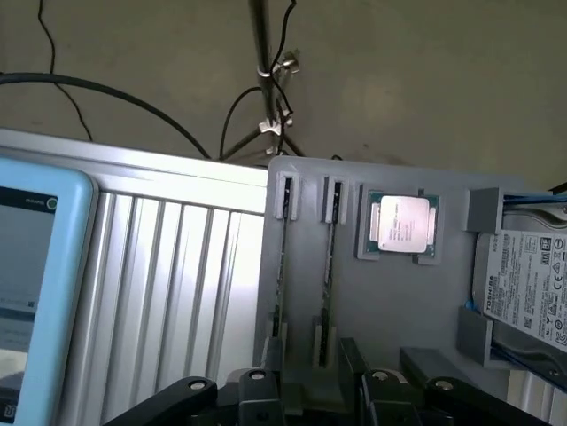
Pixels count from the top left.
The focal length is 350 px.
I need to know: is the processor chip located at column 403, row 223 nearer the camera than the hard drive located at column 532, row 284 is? no
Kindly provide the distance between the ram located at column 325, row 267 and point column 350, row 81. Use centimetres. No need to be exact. 101
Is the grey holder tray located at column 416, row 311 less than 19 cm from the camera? no
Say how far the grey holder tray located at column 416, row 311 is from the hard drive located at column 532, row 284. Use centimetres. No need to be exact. 9
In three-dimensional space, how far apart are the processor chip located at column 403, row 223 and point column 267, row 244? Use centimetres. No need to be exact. 11
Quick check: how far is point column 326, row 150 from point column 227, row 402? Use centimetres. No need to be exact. 109
